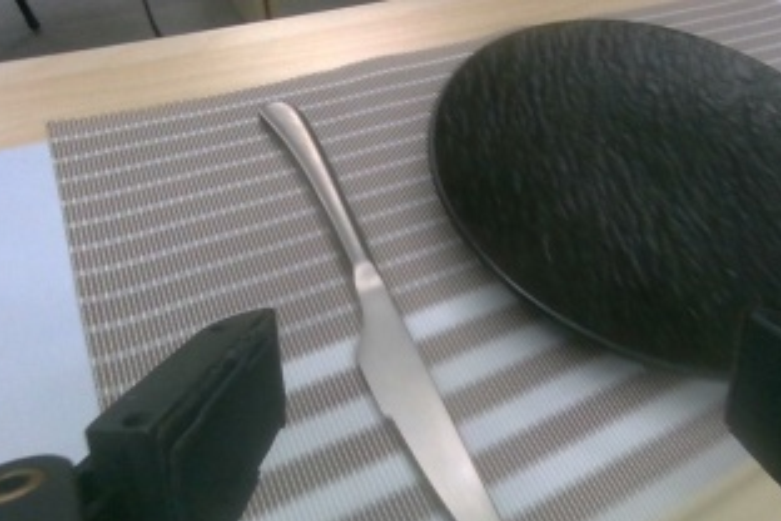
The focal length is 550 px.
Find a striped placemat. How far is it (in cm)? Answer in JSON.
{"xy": [168, 214], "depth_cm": 21.6}
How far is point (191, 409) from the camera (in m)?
0.067
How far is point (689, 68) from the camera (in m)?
0.280
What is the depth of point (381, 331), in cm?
19.5
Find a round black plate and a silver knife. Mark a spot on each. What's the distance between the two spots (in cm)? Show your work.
Round black plate: at (672, 176), depth ~ 24.7 cm
Silver knife: at (404, 359), depth ~ 19.1 cm
Gap across the image ~ 14.0 cm
Depth gap = 24.7 - 19.1 = 5.6 cm
Straight-line distance = sqrt(gap across the image**2 + depth gap**2) = sqrt(14.0**2 + 5.6**2) = 15.1 cm
